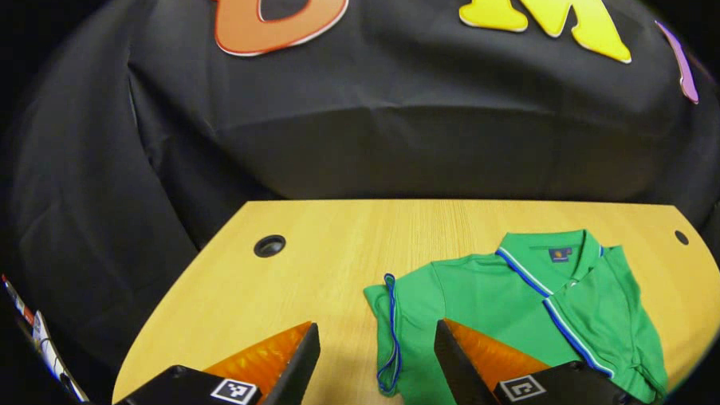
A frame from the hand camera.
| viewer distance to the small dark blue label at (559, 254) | 0.257 metres. |
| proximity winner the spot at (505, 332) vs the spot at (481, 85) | The spot at (505, 332). |
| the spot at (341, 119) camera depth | 0.391 metres. |
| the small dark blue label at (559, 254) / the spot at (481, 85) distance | 0.297 metres. |
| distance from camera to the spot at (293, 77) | 0.371 metres. |
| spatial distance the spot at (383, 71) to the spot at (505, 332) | 0.416 metres. |
